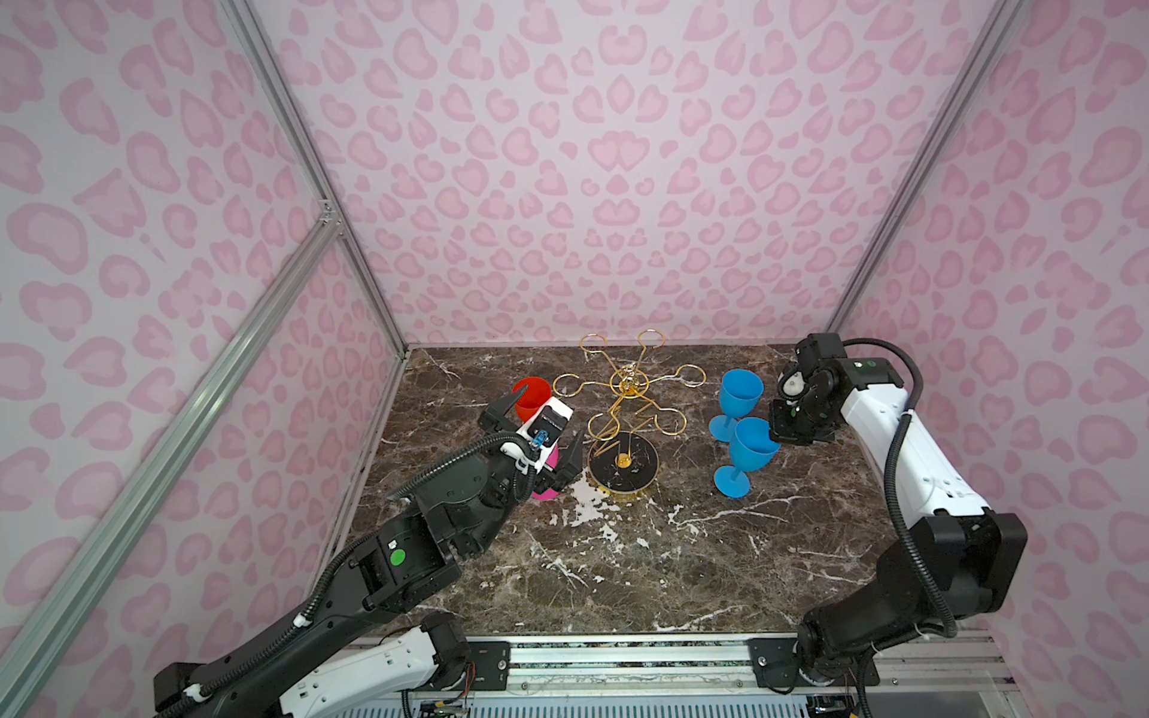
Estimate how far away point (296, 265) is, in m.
0.820
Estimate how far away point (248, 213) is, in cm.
74.3
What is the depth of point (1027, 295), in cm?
70.8
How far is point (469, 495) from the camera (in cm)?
41.0
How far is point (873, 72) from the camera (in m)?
0.786
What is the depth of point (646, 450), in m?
0.997
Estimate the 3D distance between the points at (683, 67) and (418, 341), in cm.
91.7
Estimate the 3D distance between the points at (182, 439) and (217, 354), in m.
0.156
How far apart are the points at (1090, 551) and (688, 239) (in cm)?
84.7
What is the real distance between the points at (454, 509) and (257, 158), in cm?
74.6
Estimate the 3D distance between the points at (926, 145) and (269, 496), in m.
1.374
